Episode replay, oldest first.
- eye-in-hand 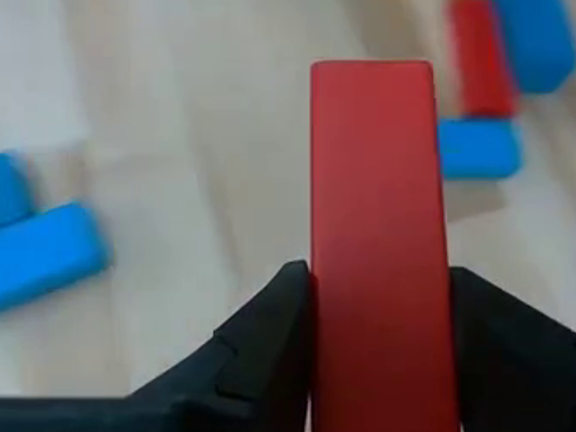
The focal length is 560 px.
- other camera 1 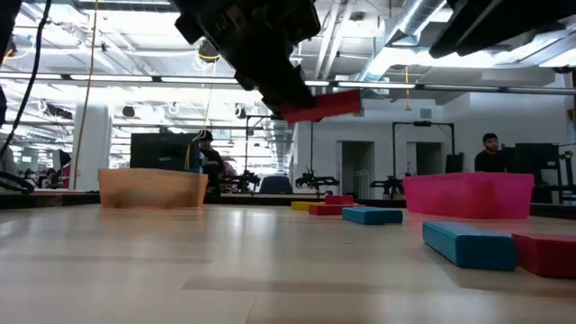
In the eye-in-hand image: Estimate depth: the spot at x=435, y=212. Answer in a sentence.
The distance between the lens and the spot at x=435, y=212 is 9.9 cm.

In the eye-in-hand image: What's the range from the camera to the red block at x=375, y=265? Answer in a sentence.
The red block at x=375, y=265 lies at roughly 9.7 cm from the camera.

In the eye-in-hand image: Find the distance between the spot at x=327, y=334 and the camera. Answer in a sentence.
The camera's distance to the spot at x=327, y=334 comes out to 9.5 cm.

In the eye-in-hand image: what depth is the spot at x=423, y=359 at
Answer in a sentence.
The camera is separated from the spot at x=423, y=359 by 9.3 cm.

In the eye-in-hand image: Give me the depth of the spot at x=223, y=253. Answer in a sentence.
Relative to the camera, the spot at x=223, y=253 sits at a depth of 22.4 cm.

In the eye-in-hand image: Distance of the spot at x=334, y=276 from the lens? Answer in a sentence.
The camera's distance to the spot at x=334, y=276 comes out to 9.7 cm.

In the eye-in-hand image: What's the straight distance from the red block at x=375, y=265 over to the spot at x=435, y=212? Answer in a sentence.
A string stretched from the red block at x=375, y=265 to the spot at x=435, y=212 would measure 1.5 cm.

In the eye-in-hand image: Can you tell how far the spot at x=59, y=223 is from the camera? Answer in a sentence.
Looking through the camera, the spot at x=59, y=223 is about 20.5 cm away.

